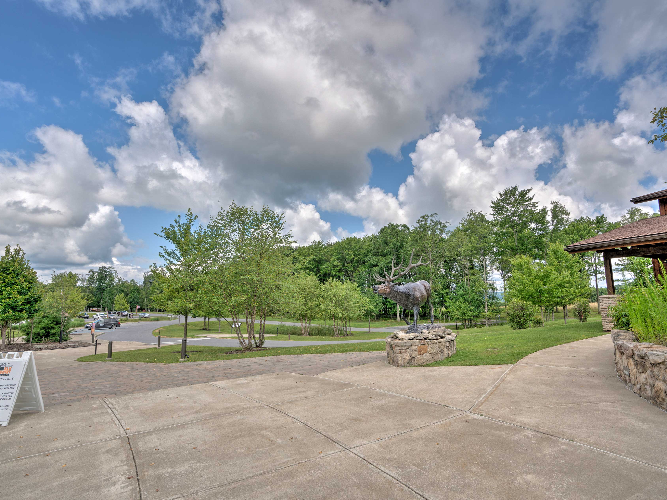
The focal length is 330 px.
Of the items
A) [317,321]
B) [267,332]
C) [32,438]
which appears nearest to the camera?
[32,438]

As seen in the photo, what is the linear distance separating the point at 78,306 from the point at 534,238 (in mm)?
55880

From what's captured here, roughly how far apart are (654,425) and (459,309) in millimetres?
34482

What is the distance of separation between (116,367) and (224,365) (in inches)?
156

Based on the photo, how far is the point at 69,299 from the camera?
28.6 m

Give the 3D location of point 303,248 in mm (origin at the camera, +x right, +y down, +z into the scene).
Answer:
(-6346, -164, 70962)

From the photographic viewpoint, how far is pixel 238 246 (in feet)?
55.2

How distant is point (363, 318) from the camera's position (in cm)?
4835

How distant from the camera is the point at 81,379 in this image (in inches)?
370

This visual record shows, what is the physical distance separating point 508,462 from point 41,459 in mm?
5110

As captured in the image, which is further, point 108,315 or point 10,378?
point 108,315

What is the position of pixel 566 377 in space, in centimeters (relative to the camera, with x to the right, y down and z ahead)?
(462, 253, 653)

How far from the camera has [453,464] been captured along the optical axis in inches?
129

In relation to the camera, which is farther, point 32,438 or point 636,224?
point 636,224

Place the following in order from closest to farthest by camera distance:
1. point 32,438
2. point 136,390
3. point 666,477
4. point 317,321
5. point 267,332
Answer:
point 666,477 < point 32,438 < point 136,390 < point 267,332 < point 317,321

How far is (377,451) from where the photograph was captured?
3.68 metres

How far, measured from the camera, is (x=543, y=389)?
5787 mm

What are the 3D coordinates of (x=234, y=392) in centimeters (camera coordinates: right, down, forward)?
(-204, 296, 688)

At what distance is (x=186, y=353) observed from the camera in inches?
614

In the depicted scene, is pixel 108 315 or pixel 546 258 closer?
pixel 546 258

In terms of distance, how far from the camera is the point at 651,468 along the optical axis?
3000mm

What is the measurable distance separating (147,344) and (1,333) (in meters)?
7.84

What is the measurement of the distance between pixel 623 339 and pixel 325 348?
37.4 ft
